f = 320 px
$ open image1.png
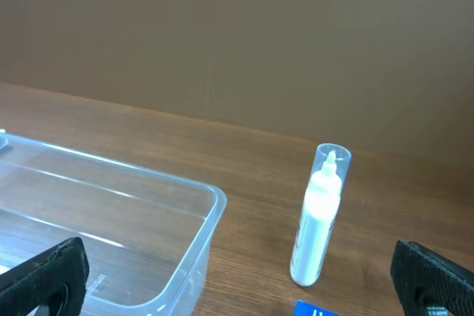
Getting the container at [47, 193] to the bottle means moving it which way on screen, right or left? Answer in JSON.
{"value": "right"}
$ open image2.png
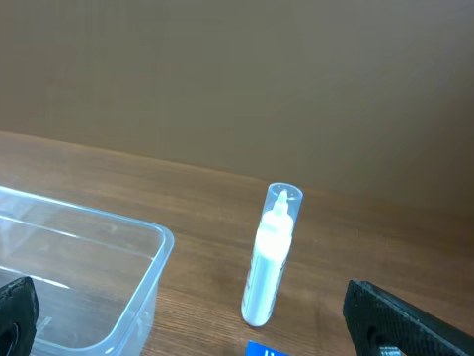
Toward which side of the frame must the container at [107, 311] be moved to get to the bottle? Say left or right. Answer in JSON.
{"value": "right"}
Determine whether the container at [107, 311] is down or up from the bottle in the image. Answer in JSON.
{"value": "down"}
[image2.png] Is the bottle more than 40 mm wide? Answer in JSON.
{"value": false}
